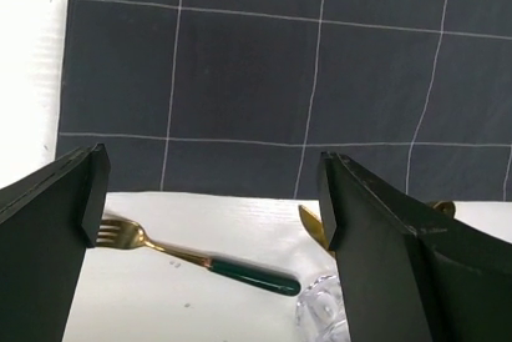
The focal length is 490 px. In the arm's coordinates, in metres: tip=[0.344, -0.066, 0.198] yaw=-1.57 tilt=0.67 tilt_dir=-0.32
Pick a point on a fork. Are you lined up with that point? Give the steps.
Fork: at (122, 234)
Going straight down, the gripper lands at: (153, 64)
Offset right in the picture ≈ -0.025 m
Offset up in the picture ≈ -0.123 m
Picture right, in the arm's axes = (cos(yaw), sin(yaw)) = (cos(-1.57), sin(-1.57)) = (0.001, -1.000)
Picture up, in the arm's axes = (-sin(yaw), cos(yaw)) = (1.000, 0.001)
Move = offset right × picture right + offset up × picture up = -0.025 × (0.001, -1.000) + (-0.123) × (1.000, 0.001) = (-0.123, 0.025) m
Target = tip + move = (0.344, -0.066) + (-0.123, 0.025) = (0.221, -0.041) m
Length of the move = √((-0.123)² + 0.025²) = 0.126 m
Lined up (within 0.02 m)? 0.126 ≥ 0.02, so no
